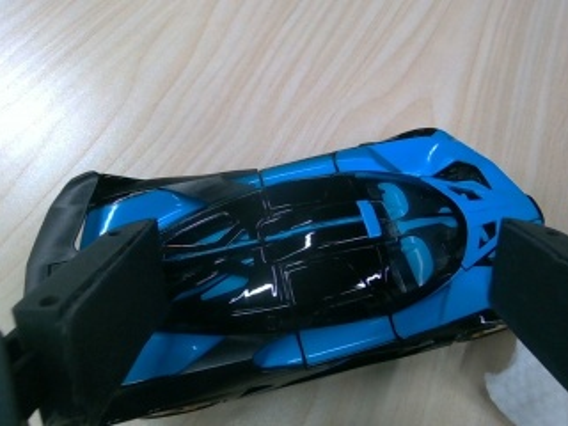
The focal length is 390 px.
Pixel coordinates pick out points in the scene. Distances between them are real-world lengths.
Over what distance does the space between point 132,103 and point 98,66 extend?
0.106ft

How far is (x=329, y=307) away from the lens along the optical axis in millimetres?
99

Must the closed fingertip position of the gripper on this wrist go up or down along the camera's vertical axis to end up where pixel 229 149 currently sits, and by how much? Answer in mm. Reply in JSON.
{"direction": "up", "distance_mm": 33}

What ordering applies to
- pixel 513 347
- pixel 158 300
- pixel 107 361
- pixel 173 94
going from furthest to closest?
1. pixel 173 94
2. pixel 513 347
3. pixel 158 300
4. pixel 107 361

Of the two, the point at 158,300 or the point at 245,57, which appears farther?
the point at 245,57

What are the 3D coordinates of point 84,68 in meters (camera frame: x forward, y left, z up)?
(0.184, 0.095, 0.069)

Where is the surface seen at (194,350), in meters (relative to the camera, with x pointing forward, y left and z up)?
(0.095, 0.022, -0.034)

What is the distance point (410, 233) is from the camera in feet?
0.368

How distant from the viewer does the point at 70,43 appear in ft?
0.634

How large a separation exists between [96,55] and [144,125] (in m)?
0.055

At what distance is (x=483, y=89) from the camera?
17.3cm

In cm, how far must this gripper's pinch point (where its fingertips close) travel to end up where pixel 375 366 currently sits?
4.3

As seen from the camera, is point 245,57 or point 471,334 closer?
point 471,334

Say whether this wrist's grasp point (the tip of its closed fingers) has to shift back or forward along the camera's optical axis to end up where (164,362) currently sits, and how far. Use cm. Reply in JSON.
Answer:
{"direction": "back", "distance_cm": 2.0}

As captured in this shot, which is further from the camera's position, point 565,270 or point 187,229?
point 187,229

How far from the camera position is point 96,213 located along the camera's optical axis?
112 mm

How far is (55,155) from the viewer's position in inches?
6.28

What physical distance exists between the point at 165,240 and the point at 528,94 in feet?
0.552

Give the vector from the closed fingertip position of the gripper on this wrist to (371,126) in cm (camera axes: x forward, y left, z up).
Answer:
(5.0, -2.6, 4.4)

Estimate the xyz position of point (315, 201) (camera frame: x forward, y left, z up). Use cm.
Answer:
(10.9, -0.9, 0.3)

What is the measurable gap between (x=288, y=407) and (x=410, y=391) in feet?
0.121

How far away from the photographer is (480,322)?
10.3 cm

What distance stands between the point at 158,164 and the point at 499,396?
14.3 cm

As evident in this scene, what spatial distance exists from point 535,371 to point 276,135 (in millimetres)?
123

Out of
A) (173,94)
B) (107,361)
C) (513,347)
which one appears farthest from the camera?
(173,94)

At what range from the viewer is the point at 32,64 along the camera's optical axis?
0.186m

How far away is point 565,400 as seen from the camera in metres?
0.112
